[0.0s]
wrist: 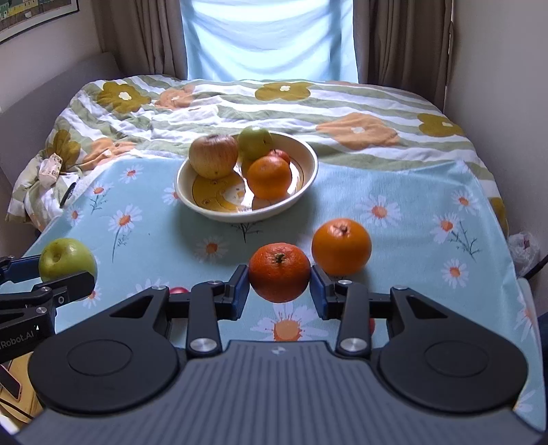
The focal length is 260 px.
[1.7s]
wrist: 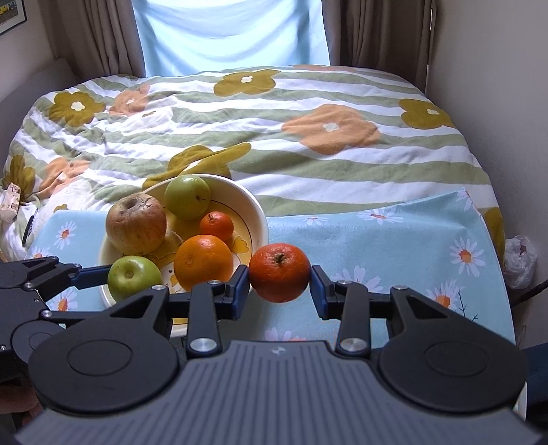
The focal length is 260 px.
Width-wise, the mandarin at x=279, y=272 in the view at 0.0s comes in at 0.033m.
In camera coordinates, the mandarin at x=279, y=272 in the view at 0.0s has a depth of 0.128m.
